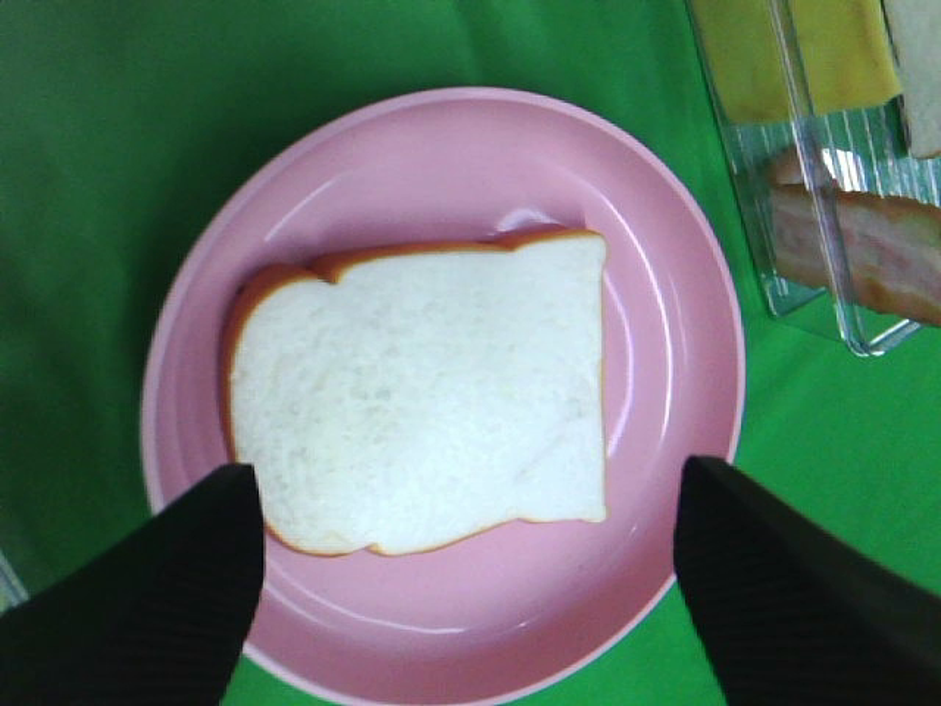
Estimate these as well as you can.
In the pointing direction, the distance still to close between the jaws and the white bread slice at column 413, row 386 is 107 mm.
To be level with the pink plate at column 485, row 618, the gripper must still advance 111 mm.
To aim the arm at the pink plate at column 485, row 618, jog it 8 mm to the right and 126 mm down.
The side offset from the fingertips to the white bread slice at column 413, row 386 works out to 16 mm to the left.
